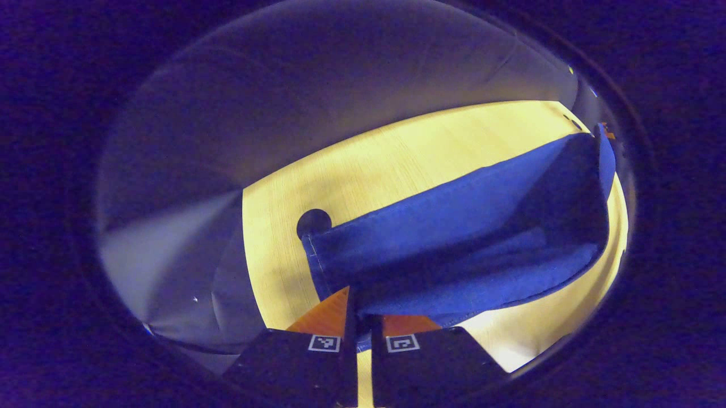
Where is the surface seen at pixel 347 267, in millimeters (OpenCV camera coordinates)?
(-18, 85, 216)

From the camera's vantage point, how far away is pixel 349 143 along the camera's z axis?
28.5 centimetres

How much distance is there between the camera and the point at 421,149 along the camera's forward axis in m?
0.264

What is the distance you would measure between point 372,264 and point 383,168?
156mm

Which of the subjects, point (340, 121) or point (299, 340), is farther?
point (340, 121)

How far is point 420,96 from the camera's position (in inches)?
8.17

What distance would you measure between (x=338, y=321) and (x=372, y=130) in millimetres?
301

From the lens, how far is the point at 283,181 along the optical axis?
0.947ft

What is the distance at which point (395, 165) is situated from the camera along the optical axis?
26.4cm

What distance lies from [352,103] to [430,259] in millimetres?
234

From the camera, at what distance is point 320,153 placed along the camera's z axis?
28.9 cm

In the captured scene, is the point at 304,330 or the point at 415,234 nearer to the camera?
the point at 304,330

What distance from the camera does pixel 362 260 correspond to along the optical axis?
216 mm

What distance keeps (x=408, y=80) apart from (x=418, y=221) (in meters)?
0.203

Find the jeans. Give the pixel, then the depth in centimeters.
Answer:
(454,249), 19.3 centimeters

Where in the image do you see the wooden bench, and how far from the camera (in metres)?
[397, 153], 0.268 metres

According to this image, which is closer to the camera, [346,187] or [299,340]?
[299,340]

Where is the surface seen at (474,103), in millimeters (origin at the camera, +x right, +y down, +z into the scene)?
(232, -243, 262)

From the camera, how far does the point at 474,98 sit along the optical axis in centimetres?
24.1
